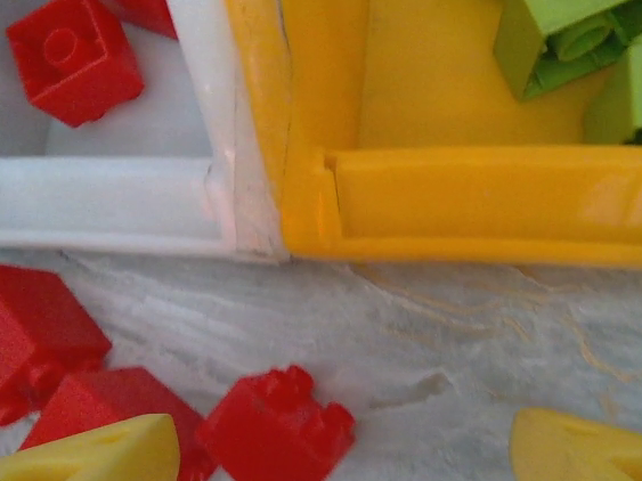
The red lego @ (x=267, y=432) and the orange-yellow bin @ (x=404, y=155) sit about 7.1 cm from each other.
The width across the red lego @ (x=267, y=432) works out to 3.0 cm.
